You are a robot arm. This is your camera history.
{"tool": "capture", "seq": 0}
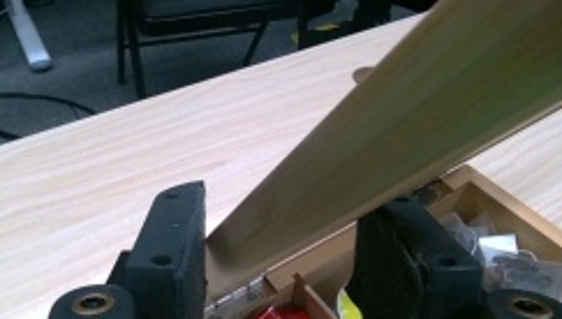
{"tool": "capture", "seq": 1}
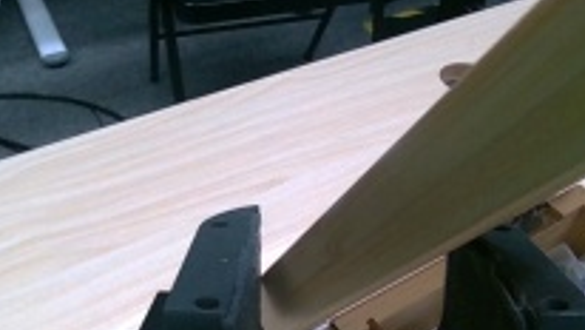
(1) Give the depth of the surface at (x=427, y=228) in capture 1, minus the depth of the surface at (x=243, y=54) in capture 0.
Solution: -168.9 cm
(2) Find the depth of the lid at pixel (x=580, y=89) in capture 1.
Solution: about 5.2 cm
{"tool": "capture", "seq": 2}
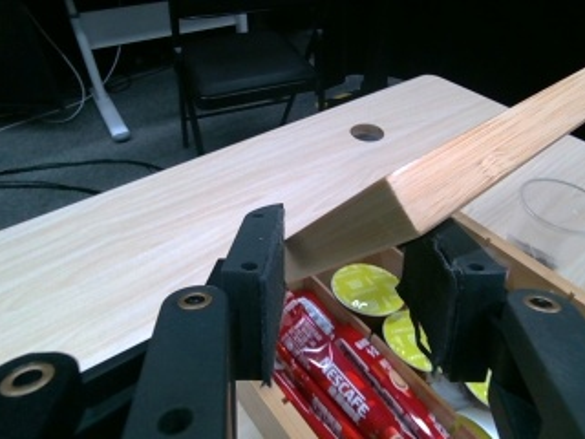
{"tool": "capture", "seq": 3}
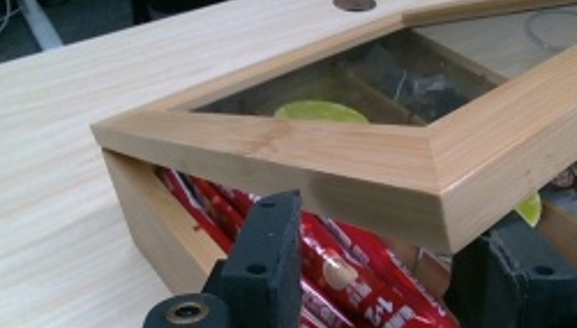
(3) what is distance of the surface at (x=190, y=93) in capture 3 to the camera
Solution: about 28.9 cm
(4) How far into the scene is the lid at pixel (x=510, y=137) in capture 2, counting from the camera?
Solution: about 8.9 cm
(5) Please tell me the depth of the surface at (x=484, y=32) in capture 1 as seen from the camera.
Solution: about 59.9 cm
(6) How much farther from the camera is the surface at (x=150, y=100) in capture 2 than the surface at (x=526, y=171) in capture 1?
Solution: 189.6 cm
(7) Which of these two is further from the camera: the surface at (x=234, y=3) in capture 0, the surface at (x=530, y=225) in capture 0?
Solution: the surface at (x=234, y=3) in capture 0
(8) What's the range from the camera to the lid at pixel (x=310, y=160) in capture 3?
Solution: about 11.1 cm
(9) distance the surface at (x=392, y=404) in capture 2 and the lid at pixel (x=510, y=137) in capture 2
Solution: about 18.7 cm
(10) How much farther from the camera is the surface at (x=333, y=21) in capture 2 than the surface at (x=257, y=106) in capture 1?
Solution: 85.9 cm
